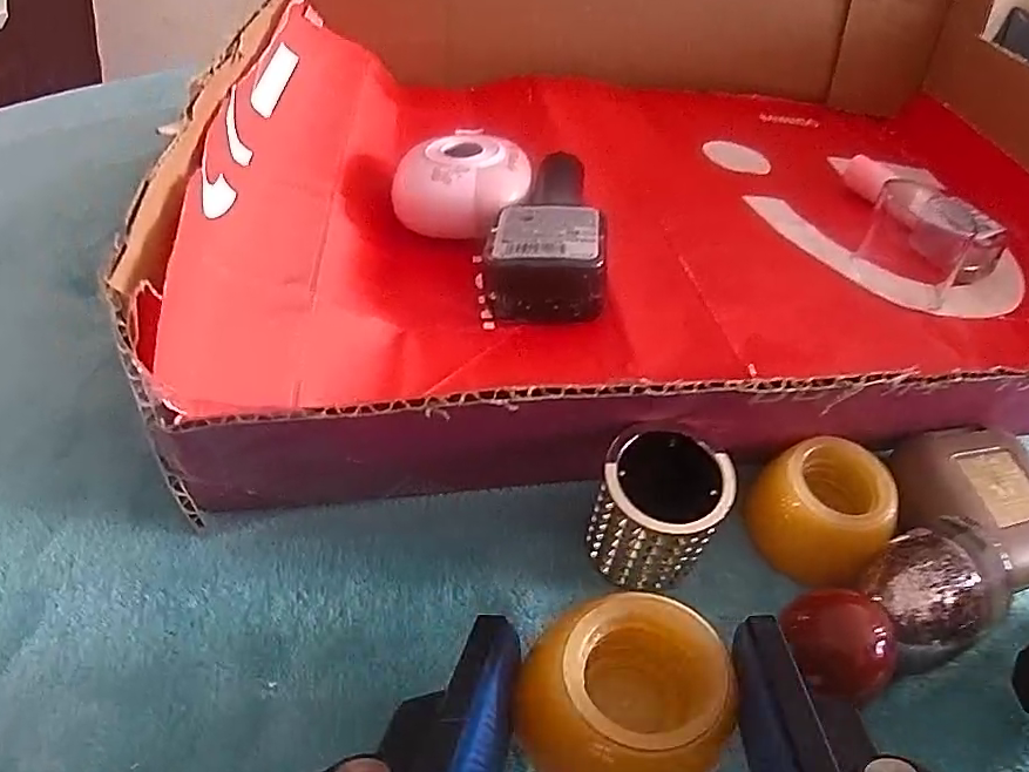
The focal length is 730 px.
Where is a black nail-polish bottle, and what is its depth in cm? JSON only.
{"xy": [543, 251], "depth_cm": 19.1}
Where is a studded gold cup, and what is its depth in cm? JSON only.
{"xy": [661, 515], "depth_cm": 13.9}
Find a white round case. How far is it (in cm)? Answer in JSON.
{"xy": [459, 181], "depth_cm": 21.0}
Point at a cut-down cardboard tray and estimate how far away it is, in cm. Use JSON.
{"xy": [512, 439], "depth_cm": 14.3}
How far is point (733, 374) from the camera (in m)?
0.196
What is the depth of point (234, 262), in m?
0.164
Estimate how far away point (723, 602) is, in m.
0.156
